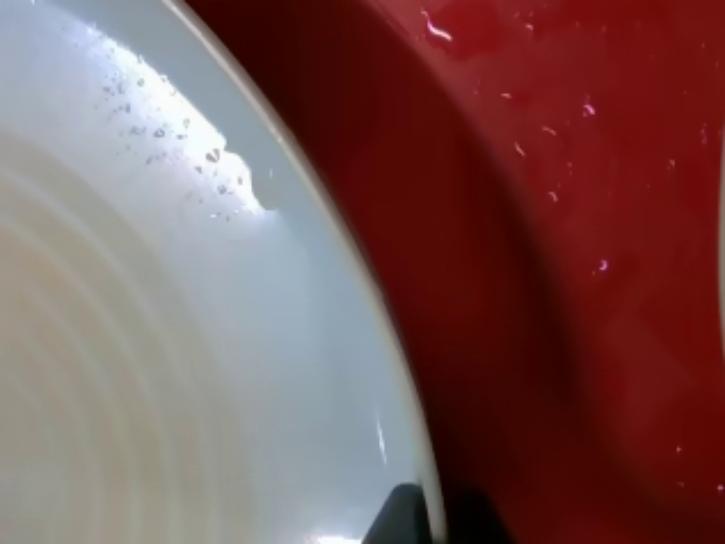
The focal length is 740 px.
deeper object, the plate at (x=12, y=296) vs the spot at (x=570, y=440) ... The plate at (x=12, y=296).
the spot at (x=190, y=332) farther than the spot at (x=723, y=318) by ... 0.025 meters.
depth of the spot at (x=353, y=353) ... 0.098 meters.
